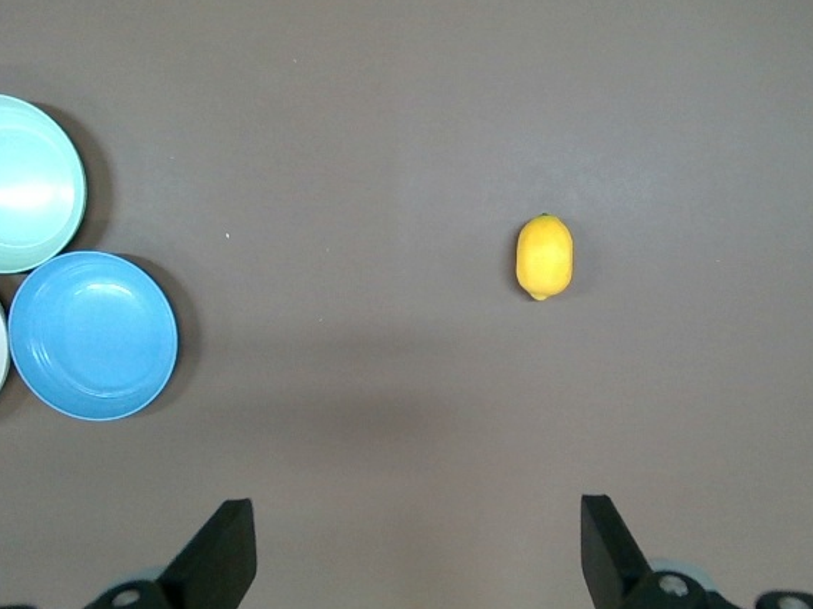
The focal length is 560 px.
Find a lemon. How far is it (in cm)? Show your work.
Position in the image: (544, 239)
Edges: (544, 213), (544, 299)
Size in pixels = 299 - 213 = 86 px
Physical size ≈ 9.1 cm
Distance from the camera = focal length * physical size / size in pixels = 560 * 9.1 / 86 = 59.3 cm
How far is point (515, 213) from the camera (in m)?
0.625
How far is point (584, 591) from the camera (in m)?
0.669
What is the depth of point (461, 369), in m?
0.646
